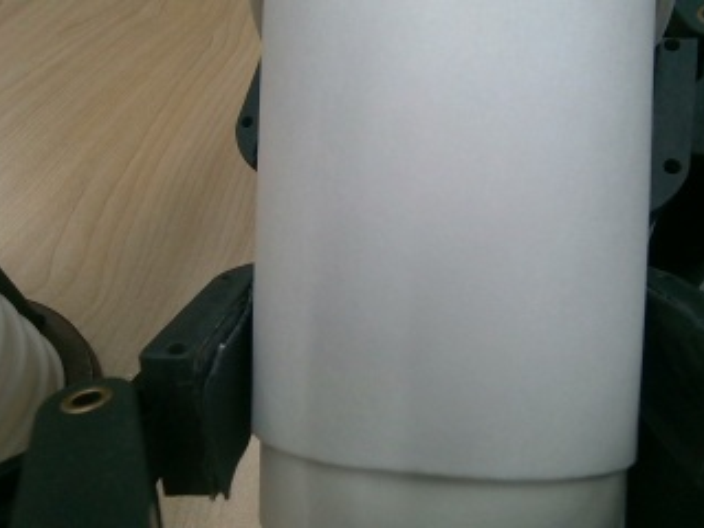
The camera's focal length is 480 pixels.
Which lies at the greater depth: the surface at x=243, y=29 or the surface at x=581, y=113? The more distant is the surface at x=243, y=29.
What's the as-the-crow-flies distance from the surface at x=137, y=262 to the surface at x=56, y=119? About 12.3 cm, straight-line.
The surface at x=137, y=262 nearer to the lens than the surface at x=375, y=60? Answer yes or no. no
